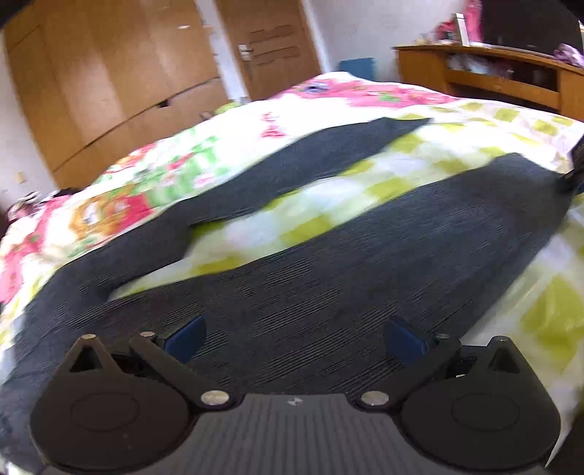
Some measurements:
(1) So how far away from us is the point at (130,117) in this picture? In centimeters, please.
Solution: approximately 165.2 centimeters
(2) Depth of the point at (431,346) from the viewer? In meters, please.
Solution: approximately 0.088 meters
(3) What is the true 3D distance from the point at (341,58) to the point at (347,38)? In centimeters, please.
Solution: approximately 29.2 centimeters
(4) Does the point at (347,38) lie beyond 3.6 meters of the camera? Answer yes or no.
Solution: no
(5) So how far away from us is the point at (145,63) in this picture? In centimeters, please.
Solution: approximately 146.6 centimeters
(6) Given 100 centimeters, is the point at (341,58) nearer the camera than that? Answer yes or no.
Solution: no
